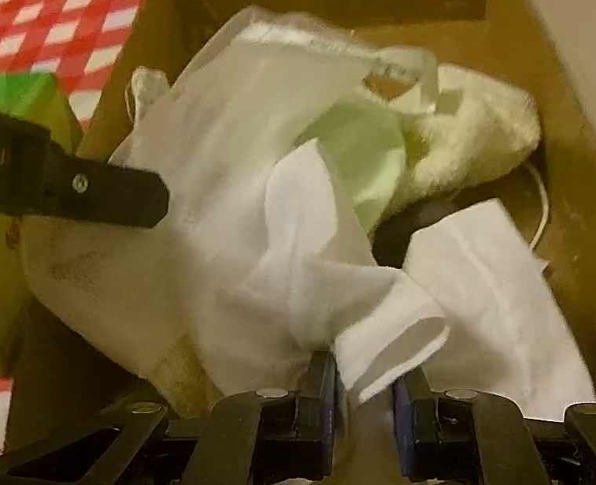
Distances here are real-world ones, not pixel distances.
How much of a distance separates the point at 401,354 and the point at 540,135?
7.38 inches

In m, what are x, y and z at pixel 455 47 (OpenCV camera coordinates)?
(0.098, -0.123, 0.348)

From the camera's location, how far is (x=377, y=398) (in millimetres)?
120

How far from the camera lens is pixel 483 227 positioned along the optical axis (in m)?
0.16

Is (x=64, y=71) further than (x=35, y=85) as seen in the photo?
Yes

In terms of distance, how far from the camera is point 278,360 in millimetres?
146

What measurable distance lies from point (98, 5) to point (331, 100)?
0.35 meters

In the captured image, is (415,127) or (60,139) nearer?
(415,127)

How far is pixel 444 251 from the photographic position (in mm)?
161

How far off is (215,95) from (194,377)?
0.10 m

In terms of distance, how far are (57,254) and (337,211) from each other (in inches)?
3.84

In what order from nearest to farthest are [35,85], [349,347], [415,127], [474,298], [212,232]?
[349,347] < [474,298] < [212,232] < [415,127] < [35,85]

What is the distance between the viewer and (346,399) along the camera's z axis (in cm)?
12.0

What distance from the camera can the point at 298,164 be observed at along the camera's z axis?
152 mm

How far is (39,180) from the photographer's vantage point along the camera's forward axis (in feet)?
0.42

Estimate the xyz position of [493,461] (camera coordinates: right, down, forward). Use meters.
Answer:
(0.025, 0.029, 0.071)

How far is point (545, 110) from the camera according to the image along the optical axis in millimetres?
257
